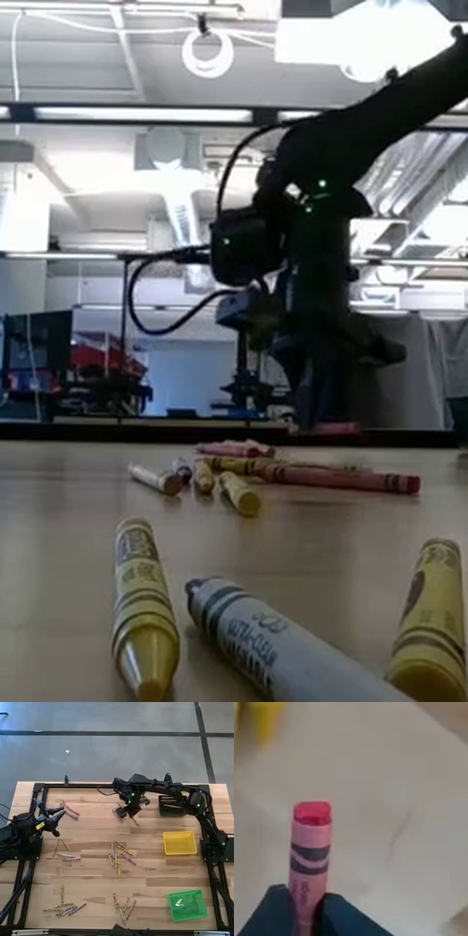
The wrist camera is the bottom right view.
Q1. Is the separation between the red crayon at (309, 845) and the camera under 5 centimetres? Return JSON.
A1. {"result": false}

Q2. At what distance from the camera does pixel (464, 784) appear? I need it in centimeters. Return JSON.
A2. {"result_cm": 11.8}

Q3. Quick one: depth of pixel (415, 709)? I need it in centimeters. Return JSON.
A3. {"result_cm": 11.0}

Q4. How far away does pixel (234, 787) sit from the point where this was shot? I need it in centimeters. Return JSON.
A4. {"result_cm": 11.9}

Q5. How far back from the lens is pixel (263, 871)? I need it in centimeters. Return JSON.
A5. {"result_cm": 13.1}

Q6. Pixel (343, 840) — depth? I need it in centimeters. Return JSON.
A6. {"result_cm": 12.6}

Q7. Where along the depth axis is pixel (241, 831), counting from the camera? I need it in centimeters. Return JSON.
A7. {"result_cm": 12.6}

